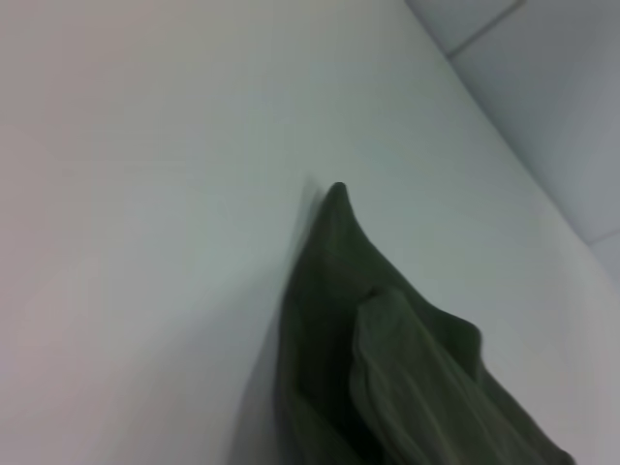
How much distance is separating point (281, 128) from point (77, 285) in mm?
194

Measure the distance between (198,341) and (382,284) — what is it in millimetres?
146

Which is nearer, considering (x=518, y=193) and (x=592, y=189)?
(x=518, y=193)

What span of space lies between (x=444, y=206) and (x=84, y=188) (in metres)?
0.366

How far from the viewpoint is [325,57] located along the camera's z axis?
1.561ft

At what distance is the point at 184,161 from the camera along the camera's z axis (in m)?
0.260

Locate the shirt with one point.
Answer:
(387, 368)

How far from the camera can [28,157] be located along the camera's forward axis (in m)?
0.196

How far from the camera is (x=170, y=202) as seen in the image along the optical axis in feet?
0.782

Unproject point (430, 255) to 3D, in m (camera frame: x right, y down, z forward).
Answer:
(0.093, 0.014, 0.431)

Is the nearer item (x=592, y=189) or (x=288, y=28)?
(x=288, y=28)

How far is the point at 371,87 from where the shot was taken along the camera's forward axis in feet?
1.737

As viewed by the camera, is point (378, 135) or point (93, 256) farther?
point (378, 135)

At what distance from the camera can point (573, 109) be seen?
0.861m

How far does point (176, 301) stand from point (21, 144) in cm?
7.3

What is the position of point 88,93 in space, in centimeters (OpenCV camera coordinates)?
(-8.5, -5.6, 23.4)

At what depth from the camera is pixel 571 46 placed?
0.817m

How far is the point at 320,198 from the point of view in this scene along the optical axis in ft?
1.128
